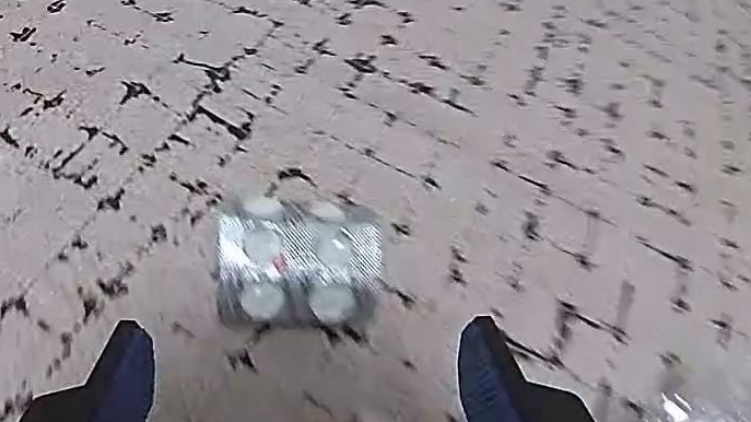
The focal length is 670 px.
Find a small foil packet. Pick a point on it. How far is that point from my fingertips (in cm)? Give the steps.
Where the fingertips would meet: at (300, 338), depth ≈ 13.1 cm
Small foil packet: at (293, 265), depth ≈ 18.4 cm
Forward = object depth - fingertip depth = 18.4 - 13.1 = 5.3 cm
Right of the fingertips ≈ -0.2 cm
Down from the fingertips ≈ -0.7 cm
Distance = √(forward² + right² + down²) = √(5.3² + (-0.2)² + (-0.7)²) = 5.3 cm
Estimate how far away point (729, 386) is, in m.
0.18
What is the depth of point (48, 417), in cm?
8.5
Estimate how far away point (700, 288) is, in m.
0.21
